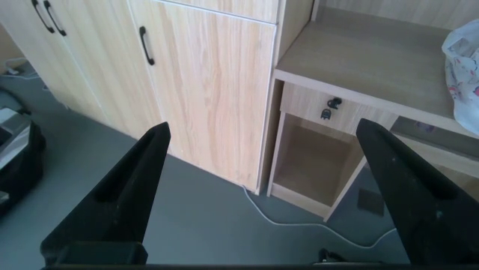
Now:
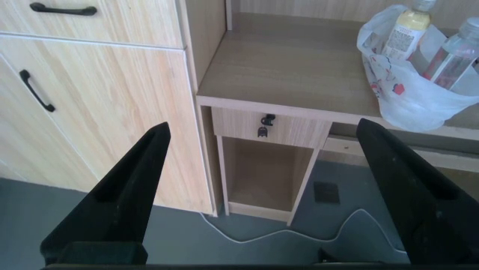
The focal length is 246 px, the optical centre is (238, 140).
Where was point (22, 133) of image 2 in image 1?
[121, 81]
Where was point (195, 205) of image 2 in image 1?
[242, 178]
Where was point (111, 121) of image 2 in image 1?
[195, 82]
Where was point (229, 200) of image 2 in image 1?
[273, 181]
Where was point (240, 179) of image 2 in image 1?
[288, 166]
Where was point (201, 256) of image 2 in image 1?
[237, 225]
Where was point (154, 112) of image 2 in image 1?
[233, 78]
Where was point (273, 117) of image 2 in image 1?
[340, 101]
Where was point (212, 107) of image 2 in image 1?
[286, 82]
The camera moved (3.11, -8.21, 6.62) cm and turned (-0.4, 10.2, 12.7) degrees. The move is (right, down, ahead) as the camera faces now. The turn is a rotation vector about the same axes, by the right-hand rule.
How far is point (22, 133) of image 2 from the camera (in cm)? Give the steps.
Same point in image 1: (121, 81)
Lens distortion: small
With the camera's turn undone = (121, 81) rotated by (0.4, -10.2, -12.7) degrees = (50, 108)
Parallax in x = 50 - 22 = 28 px
Pixels from centre = 50 - 238 = -188 px
Depth = (focal length * move right - pixels from centre * move ahead) / parallax = (246 * 3.11 - (-188) * 6.62) / 28 = (765.06 - (-1244.56)) / 28 = 2009.62 / 28 = 71.8 cm
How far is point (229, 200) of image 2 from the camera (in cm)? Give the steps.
Same point in image 1: (273, 181)
Lens distortion: small
With the camera's turn undone = (273, 181) rotated by (0.4, -10.2, -12.7) degrees = (237, 175)
Parallax in y = 175 - 200 = -25 px
Pixels from centre = 175 - 140 = 35 px
Depth = (focal length * move down - pixels from centre * move ahead) / parallax = (246 * (-8.21) - 35 * 6.62) / (-25) = (-2019.66 - 231.7) / (-25) = -2251.36 / (-25) = 90.1 cm
